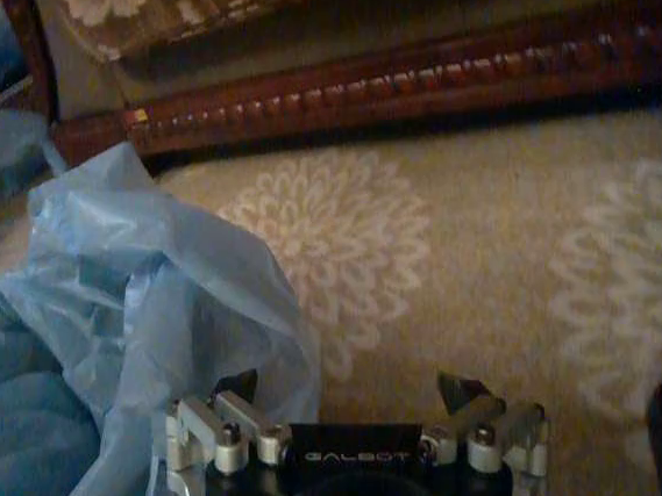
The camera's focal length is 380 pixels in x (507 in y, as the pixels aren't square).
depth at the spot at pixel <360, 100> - 64 centimetres
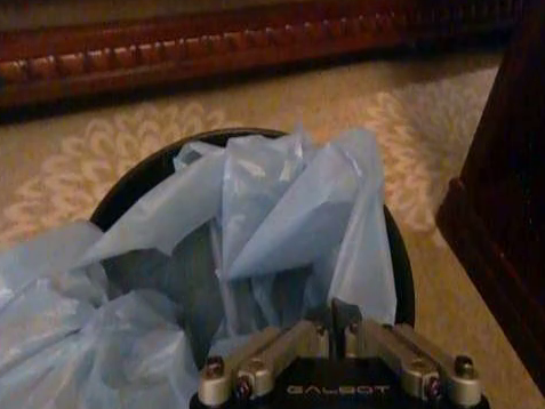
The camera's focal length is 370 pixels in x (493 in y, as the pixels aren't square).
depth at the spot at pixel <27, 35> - 60 centimetres
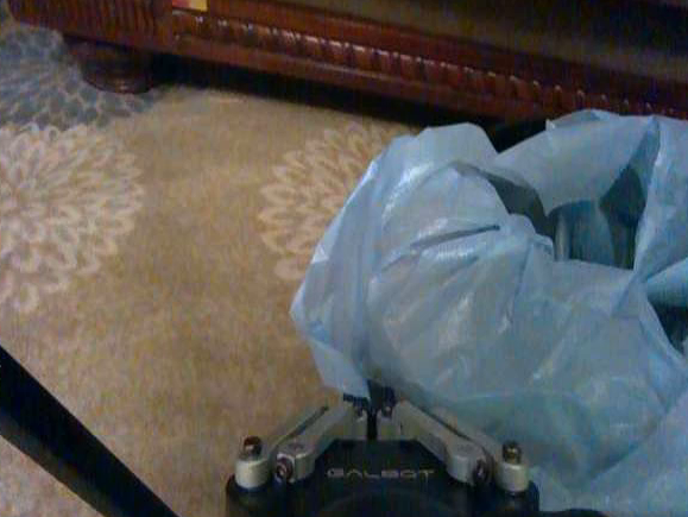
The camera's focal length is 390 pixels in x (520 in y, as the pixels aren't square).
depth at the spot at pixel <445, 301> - 16 centimetres
